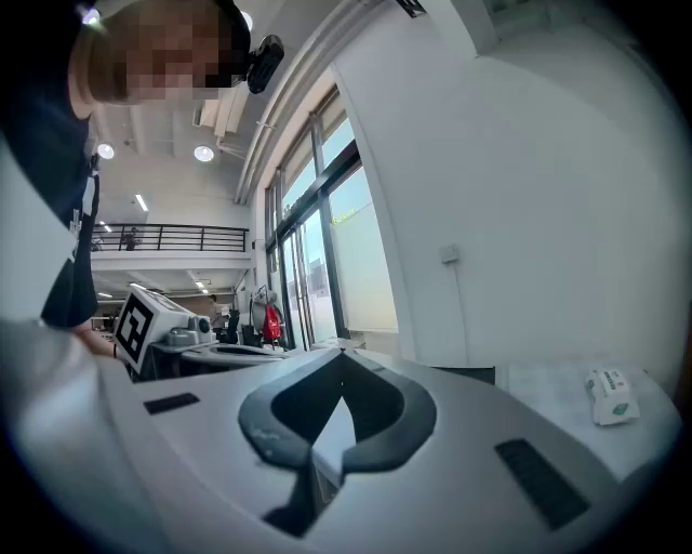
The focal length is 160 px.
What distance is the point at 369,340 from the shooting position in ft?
5.65

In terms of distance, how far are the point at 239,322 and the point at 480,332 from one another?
466.8 centimetres

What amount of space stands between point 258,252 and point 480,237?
13.958 ft

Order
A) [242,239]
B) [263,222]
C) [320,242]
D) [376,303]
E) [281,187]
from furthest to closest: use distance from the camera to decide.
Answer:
[242,239] > [263,222] > [281,187] > [320,242] > [376,303]

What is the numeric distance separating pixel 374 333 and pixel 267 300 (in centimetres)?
209.5

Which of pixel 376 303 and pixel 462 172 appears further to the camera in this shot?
pixel 376 303

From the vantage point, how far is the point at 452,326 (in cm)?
72.2

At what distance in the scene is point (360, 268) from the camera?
5.547 feet

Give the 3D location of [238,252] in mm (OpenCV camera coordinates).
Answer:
(-3197, -593, 4310)

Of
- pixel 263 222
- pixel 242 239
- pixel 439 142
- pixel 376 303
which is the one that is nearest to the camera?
pixel 439 142

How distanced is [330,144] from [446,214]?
7.617 ft

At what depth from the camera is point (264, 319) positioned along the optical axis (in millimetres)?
2665

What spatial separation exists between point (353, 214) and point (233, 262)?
13.847 feet

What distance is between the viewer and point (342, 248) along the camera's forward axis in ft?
6.19

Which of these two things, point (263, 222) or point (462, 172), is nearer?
point (462, 172)

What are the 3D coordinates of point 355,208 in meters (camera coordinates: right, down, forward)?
(0.098, -0.707, 1.719)

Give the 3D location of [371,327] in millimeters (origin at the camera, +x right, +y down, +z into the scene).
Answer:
(257, 560, 1612)

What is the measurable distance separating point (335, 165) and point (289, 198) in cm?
181.7

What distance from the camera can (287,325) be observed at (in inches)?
117.27

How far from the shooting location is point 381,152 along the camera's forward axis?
101.5 centimetres

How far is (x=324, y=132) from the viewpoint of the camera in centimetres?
229.9

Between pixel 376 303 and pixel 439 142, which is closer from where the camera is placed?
pixel 439 142

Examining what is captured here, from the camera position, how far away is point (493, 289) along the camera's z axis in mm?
583
